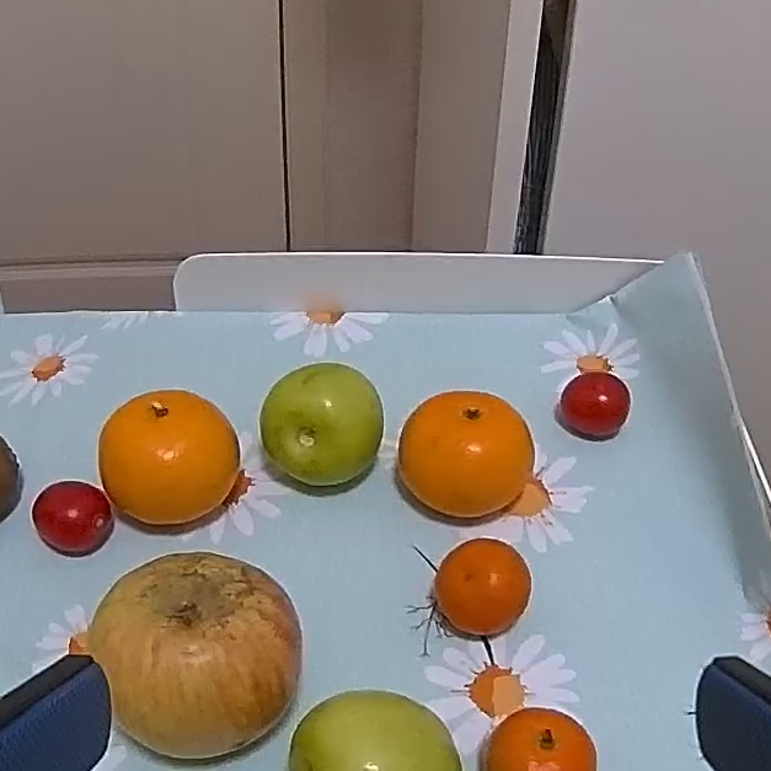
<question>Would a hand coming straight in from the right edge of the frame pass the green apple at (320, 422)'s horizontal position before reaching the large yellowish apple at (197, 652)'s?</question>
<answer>yes</answer>
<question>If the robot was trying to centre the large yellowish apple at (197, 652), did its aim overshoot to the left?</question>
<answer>no</answer>
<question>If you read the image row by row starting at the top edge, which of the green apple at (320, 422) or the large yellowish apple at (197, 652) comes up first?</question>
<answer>the green apple</answer>
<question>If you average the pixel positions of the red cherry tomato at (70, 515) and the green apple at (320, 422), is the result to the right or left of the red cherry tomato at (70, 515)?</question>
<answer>right</answer>
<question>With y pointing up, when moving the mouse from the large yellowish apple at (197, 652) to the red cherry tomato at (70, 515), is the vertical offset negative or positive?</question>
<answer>positive</answer>
